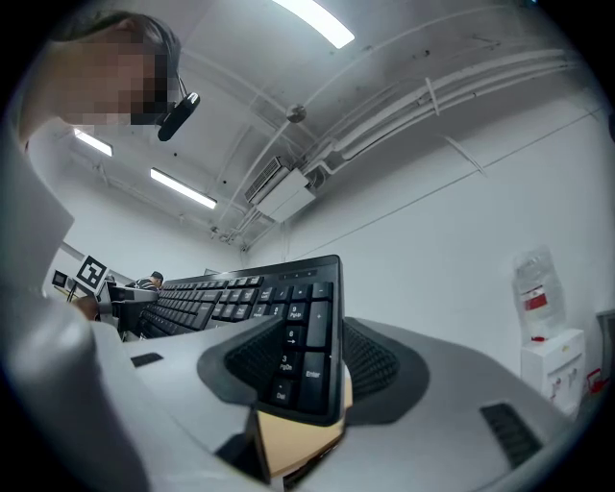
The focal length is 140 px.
**Is the spot at column 205, row 201 nearer the camera than the spot at column 236, row 292, or is it the reverse?**
spot at column 236, row 292

**What is the depth value of the spot at column 181, row 318 (m)? Number only.**
0.12

**Determine whether the spot at column 219, row 141 is located at a distance greater than 2.9 metres from the camera.**
no

**Distance of the spot at column 426, row 321 from the lens (m)? Number only.**
0.48

**Find the depth of the spot at column 208, row 261. Report lengths in m. Number only.**
2.42

**What distance is the spot at column 219, row 217 from the camera at (m)? Number only.**
2.49

